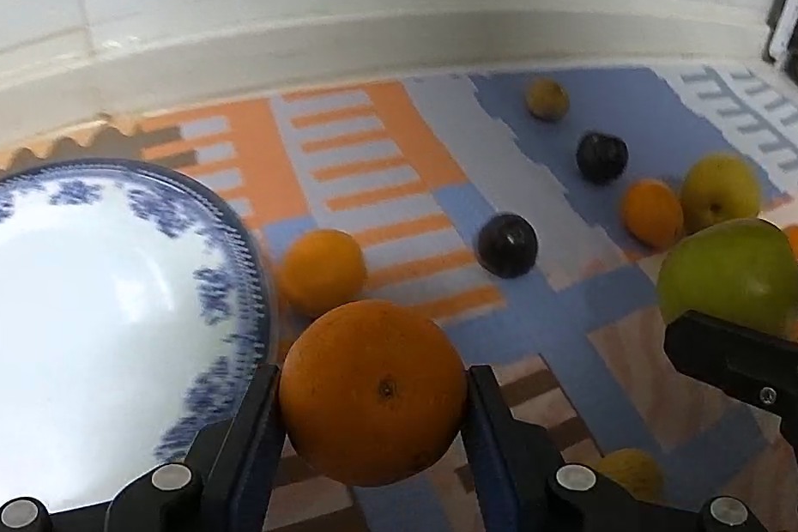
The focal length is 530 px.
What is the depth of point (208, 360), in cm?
17.7
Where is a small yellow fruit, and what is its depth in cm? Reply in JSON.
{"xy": [633, 469], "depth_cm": 14.2}
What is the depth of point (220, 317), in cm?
19.0
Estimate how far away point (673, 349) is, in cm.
13.4
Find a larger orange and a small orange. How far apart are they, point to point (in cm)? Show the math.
Larger orange: at (371, 383), depth ≈ 9.5 cm
Small orange: at (323, 271), depth ≈ 19.1 cm
Difference across the image ≈ 2.4 cm
Depth difference = 19.1 − 9.5 = 9.6 cm
Distance = √(difference across the image² + depth difference²) = √(2.4² + 9.6²) = 9.9 cm
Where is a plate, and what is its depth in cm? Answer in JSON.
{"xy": [51, 341], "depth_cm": 18.3}
